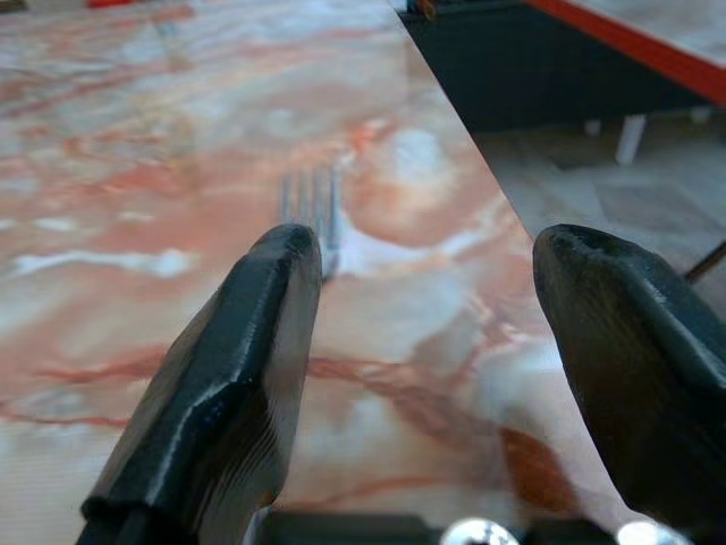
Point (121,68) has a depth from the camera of 17 in.
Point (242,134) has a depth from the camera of 10 in.
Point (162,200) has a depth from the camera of 8 in.
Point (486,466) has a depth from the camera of 4 in.
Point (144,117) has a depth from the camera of 12 in.
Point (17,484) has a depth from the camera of 4 in.
